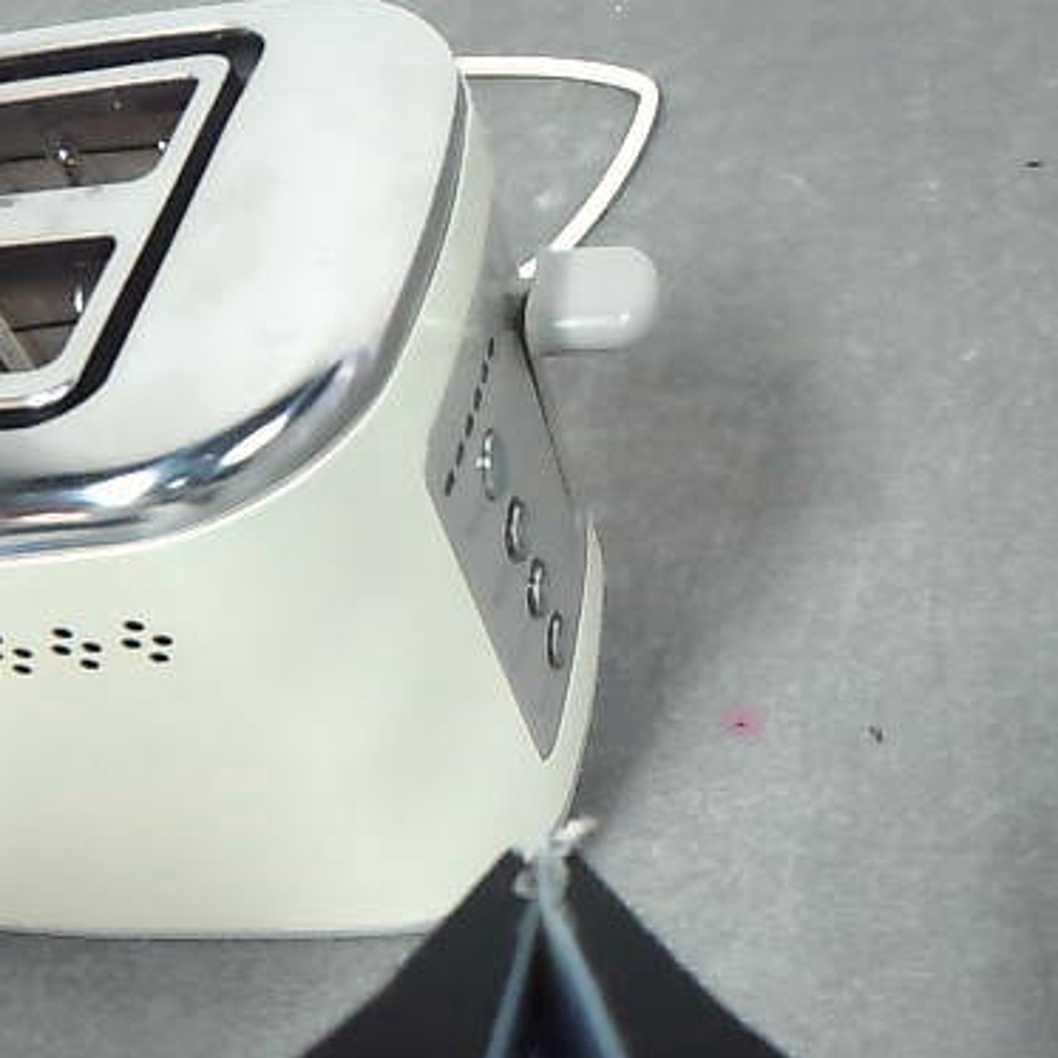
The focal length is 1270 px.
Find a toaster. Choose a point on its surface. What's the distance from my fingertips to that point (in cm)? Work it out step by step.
Where the fingertips would meet: pixel (560, 874), depth ≈ 13.4 cm
Toaster: pixel (120, 560), depth ≈ 20.6 cm
Ahead = object depth - fingertip depth = 20.6 - 13.4 = 7.2 cm
Right of the fingertips ≈ -7.1 cm
Down from the fingertips ≈ -3.7 cm
Total distance = √(ahead² + right² + down²) = √(7.2² + (-7.1)² + (-3.7)²) = 10.8 cm
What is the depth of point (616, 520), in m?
0.418
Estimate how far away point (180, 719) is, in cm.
24.5
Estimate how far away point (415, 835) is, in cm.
29.4
